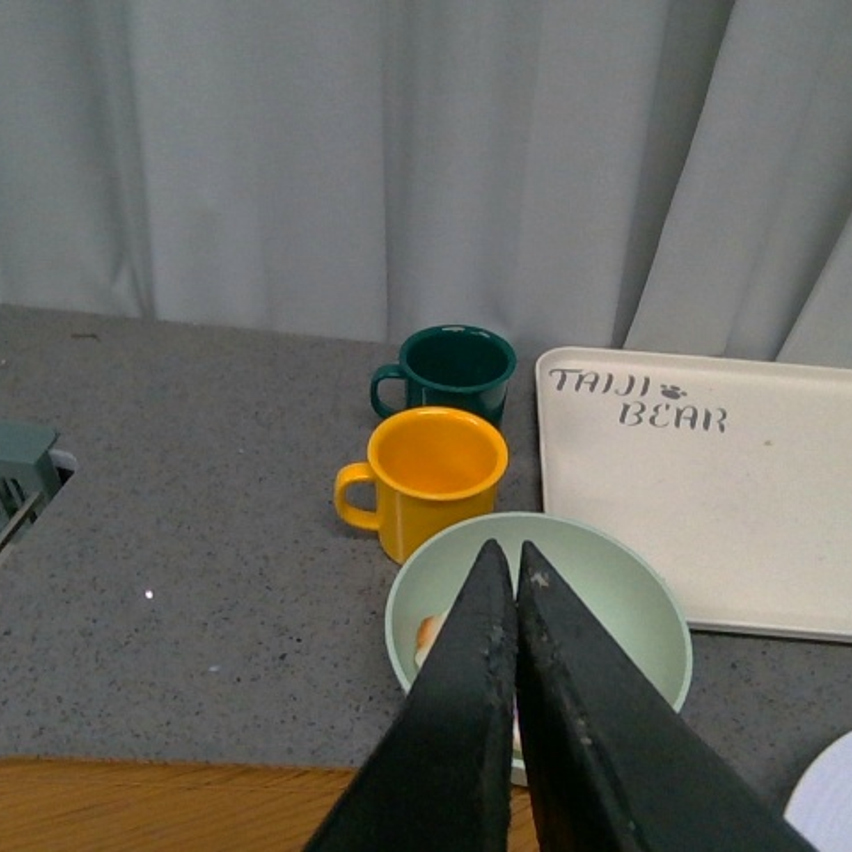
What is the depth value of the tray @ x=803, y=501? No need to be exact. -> Approximately 47 cm
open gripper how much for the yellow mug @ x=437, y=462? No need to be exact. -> Approximately 9 cm
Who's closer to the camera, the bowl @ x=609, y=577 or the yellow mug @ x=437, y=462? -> The bowl
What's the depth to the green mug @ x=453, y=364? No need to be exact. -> Approximately 49 cm
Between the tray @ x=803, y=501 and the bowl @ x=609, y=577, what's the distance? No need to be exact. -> Approximately 20 cm
